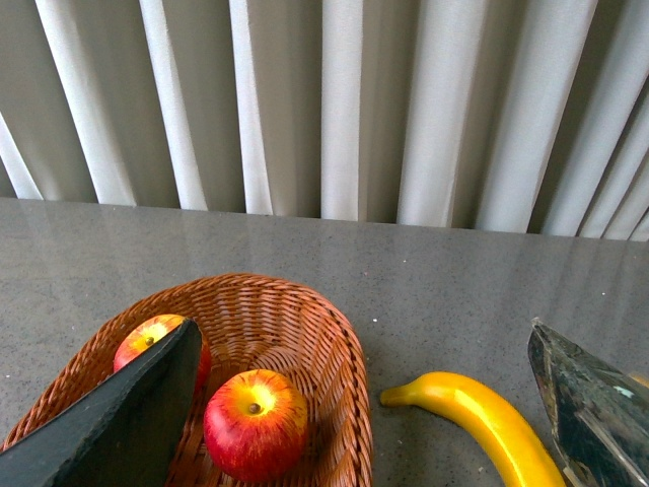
how far is the surface at column 83, row 54 from the surface at column 456, row 340 in real life
Use centimeters.
63.2 cm
Compare the surface at column 83, row 54 with the surface at column 30, row 304: which one is closer to the camera?
the surface at column 30, row 304
Tell me if the surface at column 277, row 343 is nearer to the camera than 20 cm. Yes or no?
no
